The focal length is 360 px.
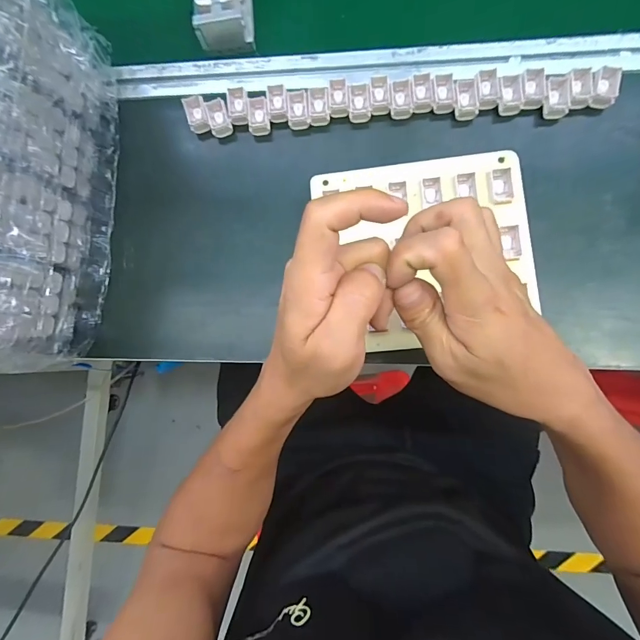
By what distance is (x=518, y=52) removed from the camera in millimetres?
384

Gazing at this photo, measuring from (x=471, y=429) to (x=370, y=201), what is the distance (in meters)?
0.32

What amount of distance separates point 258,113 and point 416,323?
31.3 cm

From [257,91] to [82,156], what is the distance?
0.20 meters

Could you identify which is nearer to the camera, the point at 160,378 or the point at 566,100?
the point at 566,100

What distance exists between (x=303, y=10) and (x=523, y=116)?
0.85 m

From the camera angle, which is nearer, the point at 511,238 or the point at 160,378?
the point at 511,238

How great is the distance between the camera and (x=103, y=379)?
103.2 cm

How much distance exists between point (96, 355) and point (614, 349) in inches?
20.66

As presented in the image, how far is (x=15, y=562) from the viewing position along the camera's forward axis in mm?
1082

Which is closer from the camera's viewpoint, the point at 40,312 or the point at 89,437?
the point at 40,312

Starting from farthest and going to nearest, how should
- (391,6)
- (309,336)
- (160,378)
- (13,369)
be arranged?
1. (160,378)
2. (391,6)
3. (13,369)
4. (309,336)

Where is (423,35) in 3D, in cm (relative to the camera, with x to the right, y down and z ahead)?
(26.4, -72.5, 92.6)

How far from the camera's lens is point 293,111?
0.39 metres

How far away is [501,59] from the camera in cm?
38.6

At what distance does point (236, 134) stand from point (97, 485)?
1.07m

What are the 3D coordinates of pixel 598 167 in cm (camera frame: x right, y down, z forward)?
(28.2, -15.4, 36.8)

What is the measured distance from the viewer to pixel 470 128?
38.8cm

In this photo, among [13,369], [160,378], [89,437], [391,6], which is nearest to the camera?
[13,369]

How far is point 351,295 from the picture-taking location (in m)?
0.19

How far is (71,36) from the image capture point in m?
0.35

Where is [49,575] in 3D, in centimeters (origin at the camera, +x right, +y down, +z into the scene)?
(-69.5, 65.7, 93.4)

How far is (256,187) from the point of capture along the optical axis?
40.8cm
